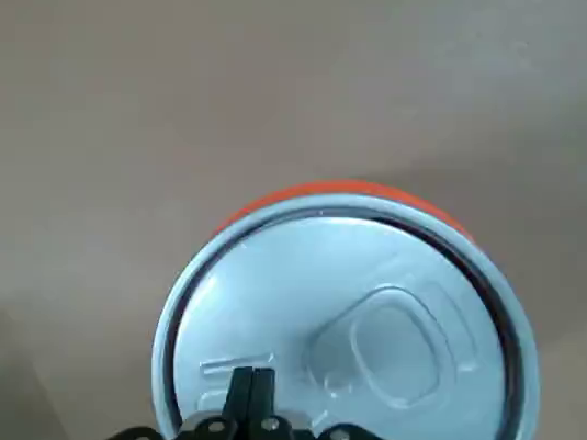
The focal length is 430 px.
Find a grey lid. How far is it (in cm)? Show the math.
Position in the image: (374, 328)
Edges: (170, 298), (536, 364)
Size in pixels = sqrt((536 - 170)^2 + (364 - 298)^2) = 372 px
Physical size ≈ 14.3 cm
Distance from the camera = focal length * physical size / size in pixels = 430 * 14.3 / 372 = 16.5 cm
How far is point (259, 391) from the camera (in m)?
0.13
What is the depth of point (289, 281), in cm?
16.5
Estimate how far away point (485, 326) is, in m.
0.16
